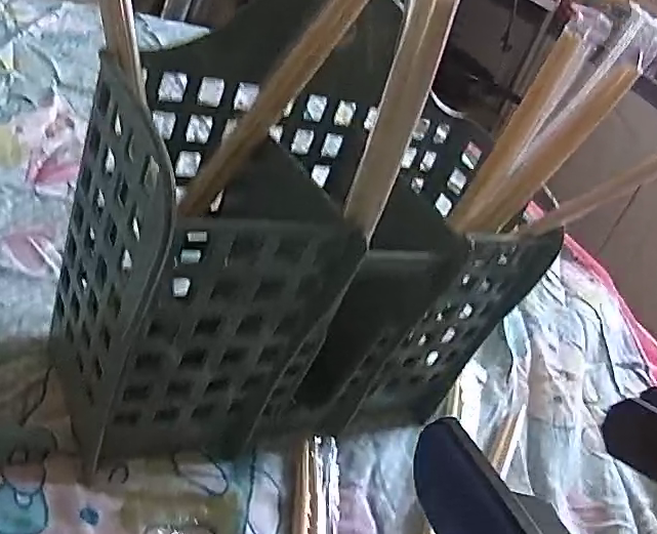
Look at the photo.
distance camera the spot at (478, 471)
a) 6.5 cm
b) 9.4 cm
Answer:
b)
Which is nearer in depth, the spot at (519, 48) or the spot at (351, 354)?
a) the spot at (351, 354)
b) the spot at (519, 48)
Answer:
a)
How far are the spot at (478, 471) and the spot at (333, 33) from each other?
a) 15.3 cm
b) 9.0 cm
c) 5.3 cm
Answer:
a)
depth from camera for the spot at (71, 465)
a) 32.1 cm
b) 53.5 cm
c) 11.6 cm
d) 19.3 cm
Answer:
d)
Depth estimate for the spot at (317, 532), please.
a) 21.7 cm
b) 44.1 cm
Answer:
a)
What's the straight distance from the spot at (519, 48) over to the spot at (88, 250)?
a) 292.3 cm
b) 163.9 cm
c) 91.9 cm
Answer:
b)
